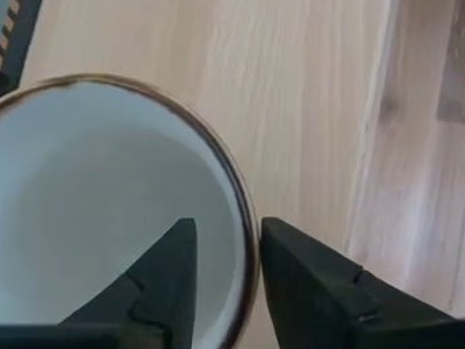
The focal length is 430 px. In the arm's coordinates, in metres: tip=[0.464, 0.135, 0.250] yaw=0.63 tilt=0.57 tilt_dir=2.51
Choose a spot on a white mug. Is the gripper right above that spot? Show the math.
White mug: at (61, 182)
Spot straight below the gripper: (257, 236)
Gap right in the picture ≈ -0.054 m
Gap up in the picture ≈ 0.014 m
Picture right, in the arm's axes = (cos(yaw), sin(yaw)) = (cos(0.63), sin(0.63)) = (0.808, 0.589)
Picture up, in the arm's axes = (-sin(yaw), cos(yaw)) = (-0.589, 0.808)
Move = gap right × picture right + gap up × picture up = -0.054 × (0.808, 0.589) + 0.014 × (-0.589, 0.808) = (-0.052, -0.020) m
Goal = tip + move = (0.464, 0.135) + (-0.052, -0.020) = (0.412, 0.115) m
Length of the move = √((-0.052)² + (-0.020)²) = 0.056 m
Lined up (within 0.02 m)? 0.056 ≥ 0.02, so no
